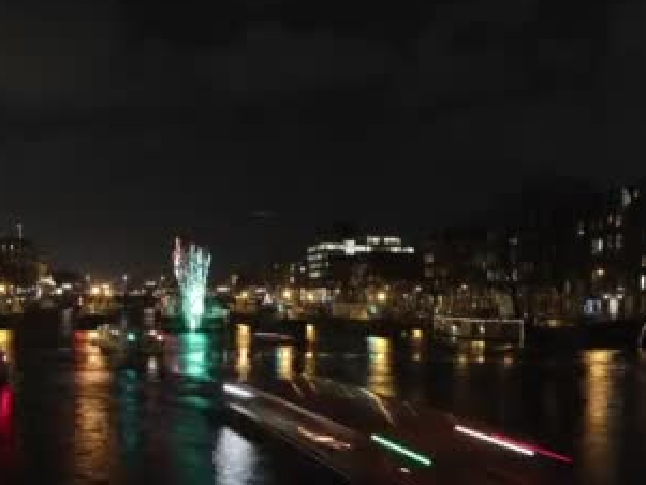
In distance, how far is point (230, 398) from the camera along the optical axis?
2038 centimetres

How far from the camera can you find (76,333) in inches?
2766

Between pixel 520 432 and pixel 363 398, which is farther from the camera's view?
pixel 520 432

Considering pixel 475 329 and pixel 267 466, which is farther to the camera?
pixel 475 329

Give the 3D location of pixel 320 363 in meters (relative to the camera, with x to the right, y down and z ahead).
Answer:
(-0.10, 5.08, 44.45)

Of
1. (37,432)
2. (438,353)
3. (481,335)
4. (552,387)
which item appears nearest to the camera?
(37,432)

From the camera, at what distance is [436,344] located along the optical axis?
6770 cm

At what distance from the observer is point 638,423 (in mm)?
24224

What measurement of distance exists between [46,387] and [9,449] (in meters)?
12.7

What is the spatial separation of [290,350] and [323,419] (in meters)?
39.5

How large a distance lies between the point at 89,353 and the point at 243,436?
30136 mm

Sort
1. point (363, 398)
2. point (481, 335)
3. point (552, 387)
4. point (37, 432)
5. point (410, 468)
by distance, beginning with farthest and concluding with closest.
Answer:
point (481, 335) → point (552, 387) → point (37, 432) → point (363, 398) → point (410, 468)

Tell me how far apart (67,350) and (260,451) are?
1330 inches

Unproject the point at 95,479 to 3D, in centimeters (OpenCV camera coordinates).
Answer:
(-322, 337, 1466)

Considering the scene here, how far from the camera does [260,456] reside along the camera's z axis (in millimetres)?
17033

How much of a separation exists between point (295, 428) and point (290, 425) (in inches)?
10.0

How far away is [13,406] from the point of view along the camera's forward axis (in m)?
24.2

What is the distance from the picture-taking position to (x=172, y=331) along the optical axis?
7580 centimetres

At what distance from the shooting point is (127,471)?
15.4 metres

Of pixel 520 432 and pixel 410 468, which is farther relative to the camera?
pixel 520 432

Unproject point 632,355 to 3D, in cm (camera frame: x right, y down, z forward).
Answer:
(1692, 627, 6068)

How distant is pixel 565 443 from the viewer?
2025 cm

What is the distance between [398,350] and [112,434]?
39247mm
